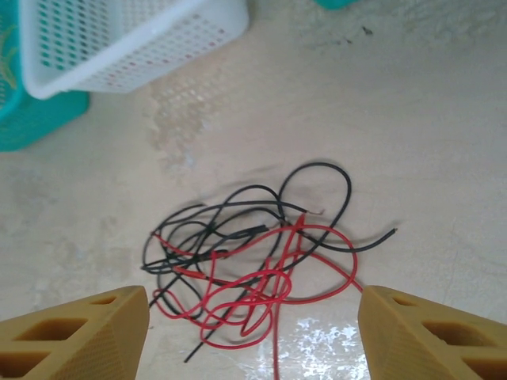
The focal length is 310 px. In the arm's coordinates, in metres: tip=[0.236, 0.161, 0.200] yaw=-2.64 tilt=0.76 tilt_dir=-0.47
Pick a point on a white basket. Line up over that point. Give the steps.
White basket: at (87, 45)
Going straight down, the gripper lands at: (363, 256)
Offset right in the picture: about -0.305 m
Offset up in the picture: about 0.249 m
Picture right, in the arm's axes = (cos(yaw), sin(yaw)) = (cos(-2.64), sin(-2.64)) = (-0.877, -0.481)
Picture up, in the arm's axes = (-sin(yaw), cos(yaw)) = (0.481, -0.877)
Move = offset right * picture right + offset up * picture up = -0.305 * (-0.877, -0.481) + 0.249 * (0.481, -0.877) = (0.387, -0.072) m
Goal = tip + move = (0.236, 0.161) + (0.387, -0.072) = (0.623, 0.089) m
Length of the move = sqrt(0.387^2 + (-0.072)^2) = 0.394 m
Lined up to begin with (within 0.02 m)? 0.394 >= 0.02, so no
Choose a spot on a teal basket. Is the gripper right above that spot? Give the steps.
Teal basket: at (28, 118)
Going straight down, the gripper lands at: (363, 256)
Offset right in the picture: about -0.387 m
Offset up in the picture: about 0.163 m
Picture right, in the arm's axes = (cos(yaw), sin(yaw)) = (cos(-2.64), sin(-2.64)) = (-0.877, -0.481)
Picture up, in the arm's axes = (-sin(yaw), cos(yaw)) = (0.481, -0.877)
Move = offset right * picture right + offset up * picture up = -0.387 * (-0.877, -0.481) + 0.163 * (0.481, -0.877) = (0.418, 0.043) m
Goal = tip + move = (0.236, 0.161) + (0.418, 0.043) = (0.654, 0.204) m
Length of the move = sqrt(0.418^2 + 0.043^2) = 0.420 m
Lined up (within 0.02 m)? 0.420 >= 0.02, so no
